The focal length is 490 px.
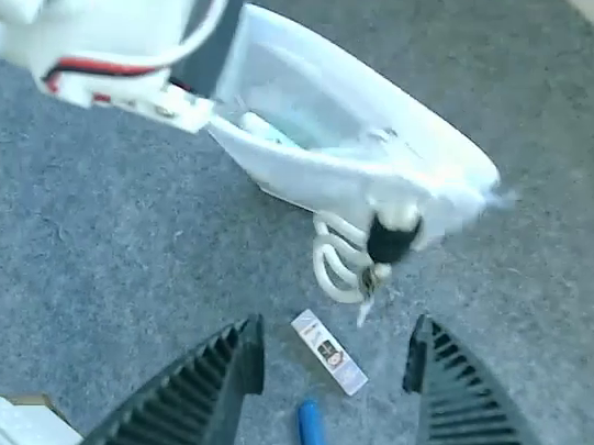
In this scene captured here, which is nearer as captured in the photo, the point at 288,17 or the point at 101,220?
the point at 101,220

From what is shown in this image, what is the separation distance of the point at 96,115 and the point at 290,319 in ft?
0.71

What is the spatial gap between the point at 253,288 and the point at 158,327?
0.225ft

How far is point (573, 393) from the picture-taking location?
0.33 metres

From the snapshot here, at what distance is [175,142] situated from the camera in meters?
0.38

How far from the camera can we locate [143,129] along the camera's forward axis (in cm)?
38.5

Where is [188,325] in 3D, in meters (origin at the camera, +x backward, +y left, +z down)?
(-0.335, 0.074, 0.070)

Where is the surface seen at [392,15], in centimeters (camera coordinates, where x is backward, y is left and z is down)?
(-42.8, -8.1, -17.6)

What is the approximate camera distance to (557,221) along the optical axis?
0.37 m

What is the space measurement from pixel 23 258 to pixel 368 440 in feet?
0.87

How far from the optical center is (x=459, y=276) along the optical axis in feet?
1.15

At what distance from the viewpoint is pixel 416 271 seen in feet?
1.15

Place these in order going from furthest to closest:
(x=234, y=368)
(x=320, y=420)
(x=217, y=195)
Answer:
(x=217, y=195) > (x=320, y=420) > (x=234, y=368)

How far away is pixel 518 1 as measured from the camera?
1.428ft

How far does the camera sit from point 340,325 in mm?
337

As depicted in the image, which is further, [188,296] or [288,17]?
[288,17]

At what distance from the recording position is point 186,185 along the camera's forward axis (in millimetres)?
370

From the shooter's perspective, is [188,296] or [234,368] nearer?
[234,368]

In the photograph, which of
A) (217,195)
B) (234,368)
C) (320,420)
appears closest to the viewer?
(234,368)

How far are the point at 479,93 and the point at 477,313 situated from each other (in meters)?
0.18

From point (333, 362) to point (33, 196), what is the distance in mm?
246

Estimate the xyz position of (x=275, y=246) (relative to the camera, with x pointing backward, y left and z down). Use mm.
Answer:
(-355, 16, 17)

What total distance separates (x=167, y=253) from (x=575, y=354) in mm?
290
